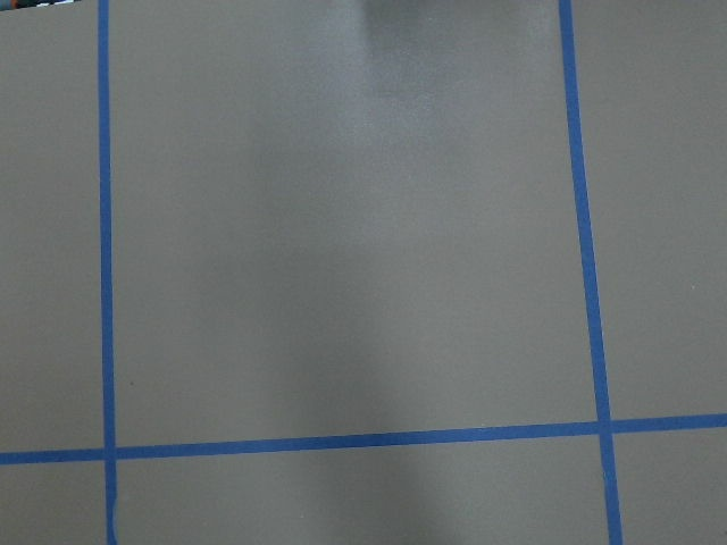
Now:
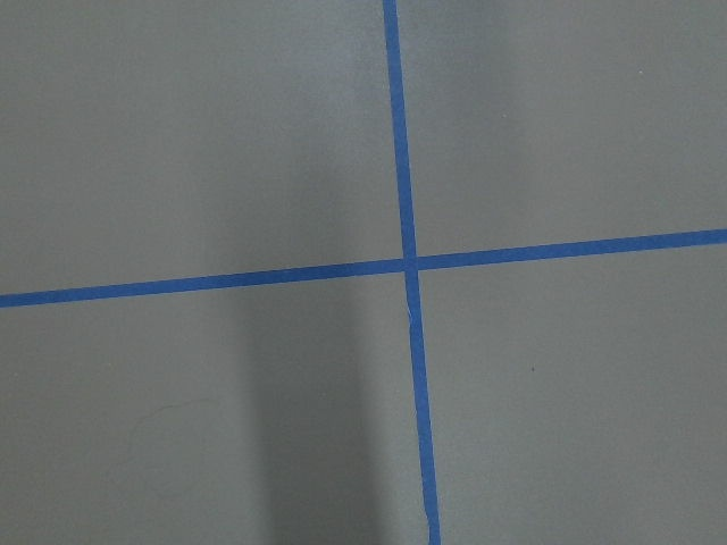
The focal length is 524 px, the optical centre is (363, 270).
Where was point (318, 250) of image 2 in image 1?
[512, 410]
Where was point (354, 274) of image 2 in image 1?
[548, 434]
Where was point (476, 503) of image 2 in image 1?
out of view
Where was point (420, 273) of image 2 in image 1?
[614, 436]
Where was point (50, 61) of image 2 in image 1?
[242, 213]
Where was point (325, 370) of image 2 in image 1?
[519, 529]
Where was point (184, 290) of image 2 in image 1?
[378, 444]
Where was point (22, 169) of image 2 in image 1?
[212, 318]
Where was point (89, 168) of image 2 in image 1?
[281, 320]
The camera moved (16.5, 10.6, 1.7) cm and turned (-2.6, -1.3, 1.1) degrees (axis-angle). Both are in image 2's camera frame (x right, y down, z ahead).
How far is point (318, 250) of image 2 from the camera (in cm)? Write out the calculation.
Same point in image 1: (512, 410)
Lens distortion: small
Corrected for the turn = (512, 410) rotated by (2.6, 1.3, -1.1) degrees = (526, 383)
Shift in x = 526 − 318 = 208 px
Pixels from centre = 526 − 363 = 163 px
Depth = (focal length × move right − pixels from centre × move ahead) / shift = (524 × 16.5 − 163 × 1.7) / 208 = (8646 − 277.1) / 208 = 8368.9 / 208 = 40.2 cm
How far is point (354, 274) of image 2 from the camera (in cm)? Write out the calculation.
Same point in image 1: (548, 434)
Lens distortion: small
Corrected for the turn = (548, 434) rotated by (2.6, 1.3, -1.1) degrees = (562, 406)
Shift in x = 562 − 354 = 208 px
Pixels from centre = 562 − 363 = 199 px
Depth = (focal length × move right − pixels from centre × move ahead) / shift = (524 × 16.5 − 199 × 1.7) / 208 = (8646 − 338.3) / 208 = 8307.7 / 208 = 39.9 cm
